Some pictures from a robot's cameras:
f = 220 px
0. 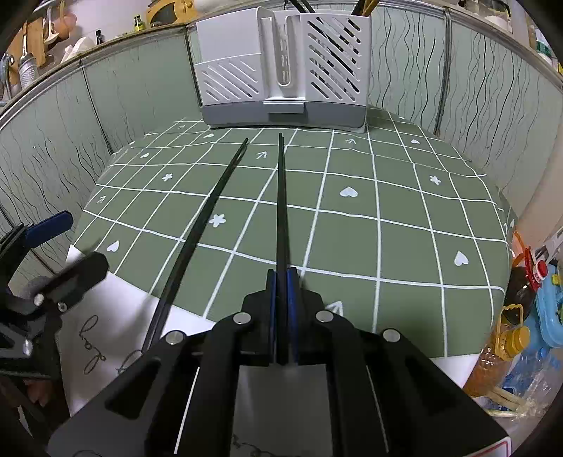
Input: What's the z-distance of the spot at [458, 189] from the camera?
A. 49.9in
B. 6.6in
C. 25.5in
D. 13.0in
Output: B.
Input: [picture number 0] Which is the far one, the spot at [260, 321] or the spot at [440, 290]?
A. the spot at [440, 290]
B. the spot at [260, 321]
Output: A.
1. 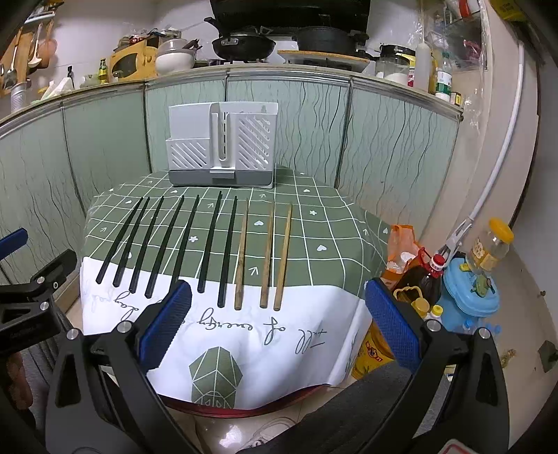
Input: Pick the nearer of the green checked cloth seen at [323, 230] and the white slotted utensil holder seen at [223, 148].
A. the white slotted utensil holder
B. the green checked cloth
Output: B.
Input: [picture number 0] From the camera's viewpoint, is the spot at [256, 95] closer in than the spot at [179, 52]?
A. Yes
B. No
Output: A.
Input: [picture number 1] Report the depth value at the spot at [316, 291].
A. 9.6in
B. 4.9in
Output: A.
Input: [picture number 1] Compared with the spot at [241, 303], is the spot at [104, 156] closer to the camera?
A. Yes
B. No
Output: B.
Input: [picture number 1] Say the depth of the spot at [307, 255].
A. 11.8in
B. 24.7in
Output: A.
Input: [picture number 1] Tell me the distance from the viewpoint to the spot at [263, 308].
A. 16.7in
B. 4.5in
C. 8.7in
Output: C.
